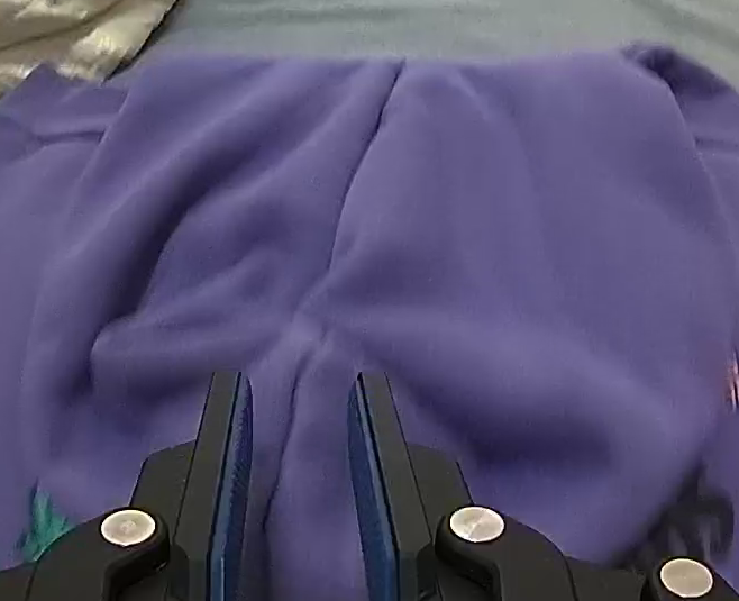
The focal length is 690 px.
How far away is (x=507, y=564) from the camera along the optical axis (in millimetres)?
79

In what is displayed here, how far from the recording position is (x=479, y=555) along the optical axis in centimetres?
8.1

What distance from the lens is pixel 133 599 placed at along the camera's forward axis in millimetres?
74

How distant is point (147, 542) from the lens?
7.9 centimetres

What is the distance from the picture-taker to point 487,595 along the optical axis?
7.8cm

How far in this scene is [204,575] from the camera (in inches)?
3.08

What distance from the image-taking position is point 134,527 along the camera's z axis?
0.265ft
